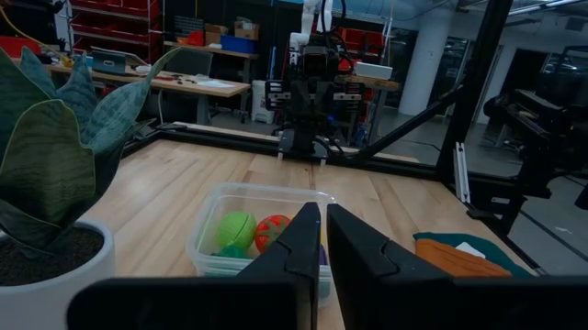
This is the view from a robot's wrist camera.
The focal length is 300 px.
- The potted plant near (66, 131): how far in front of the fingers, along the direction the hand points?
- 4.8 cm
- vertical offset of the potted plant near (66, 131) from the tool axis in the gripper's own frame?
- up 2.3 cm
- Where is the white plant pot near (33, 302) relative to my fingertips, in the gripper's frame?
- left 19.7 cm, down 10.6 cm, forward 6.7 cm
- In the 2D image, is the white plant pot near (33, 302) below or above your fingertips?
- below
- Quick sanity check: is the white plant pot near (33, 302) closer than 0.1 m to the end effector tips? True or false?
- false
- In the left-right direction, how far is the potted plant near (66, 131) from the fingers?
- left 12.5 cm
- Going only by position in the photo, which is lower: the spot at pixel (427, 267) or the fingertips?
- the spot at pixel (427, 267)
